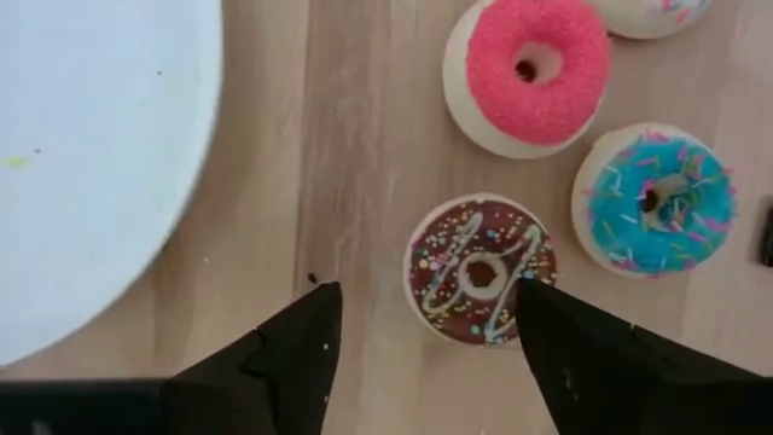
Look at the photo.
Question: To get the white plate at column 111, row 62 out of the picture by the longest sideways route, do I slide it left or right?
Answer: Right

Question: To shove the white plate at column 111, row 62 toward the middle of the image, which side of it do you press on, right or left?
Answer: Left

